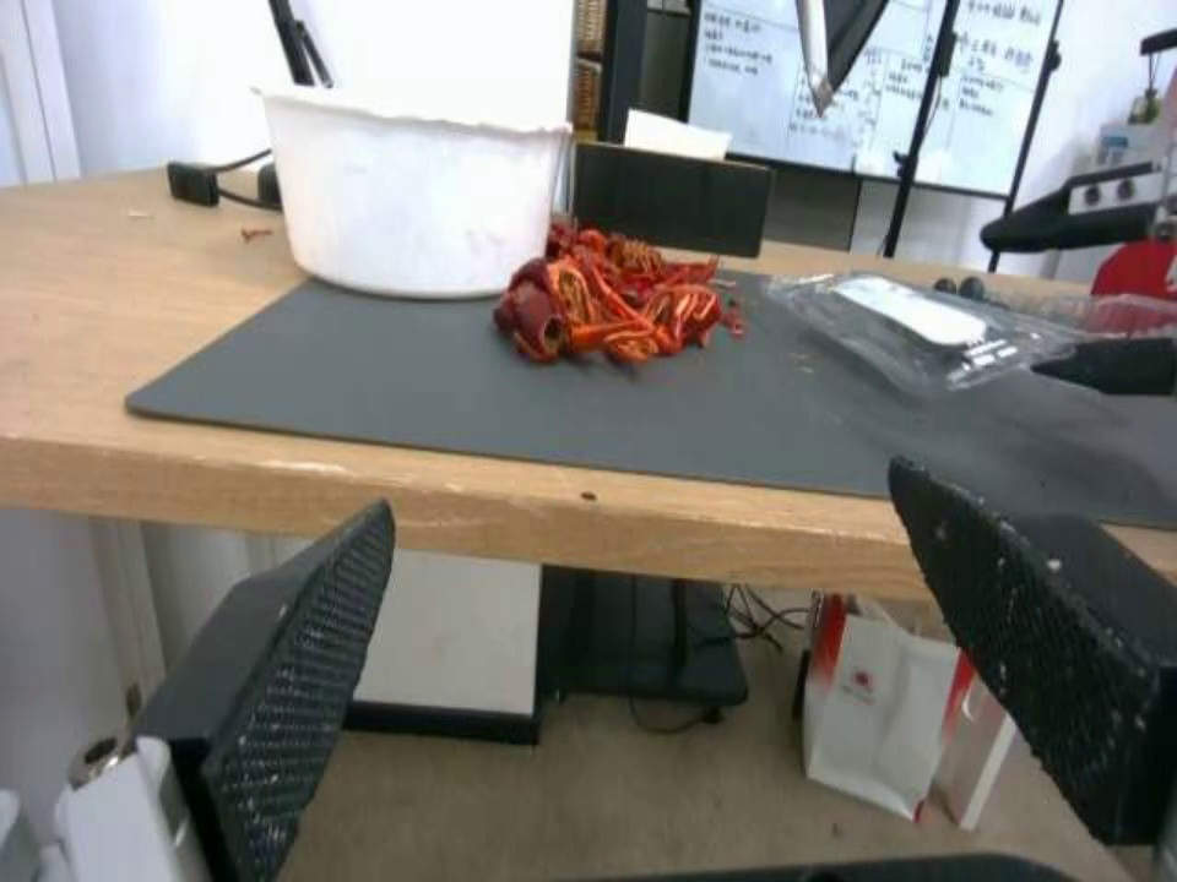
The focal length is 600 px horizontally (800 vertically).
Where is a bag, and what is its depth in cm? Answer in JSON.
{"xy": [884, 687], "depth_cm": 105.1}
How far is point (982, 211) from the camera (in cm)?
276.2
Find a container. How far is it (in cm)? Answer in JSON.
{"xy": [402, 203], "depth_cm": 37.0}
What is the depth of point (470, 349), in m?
0.34
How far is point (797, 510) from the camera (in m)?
0.24
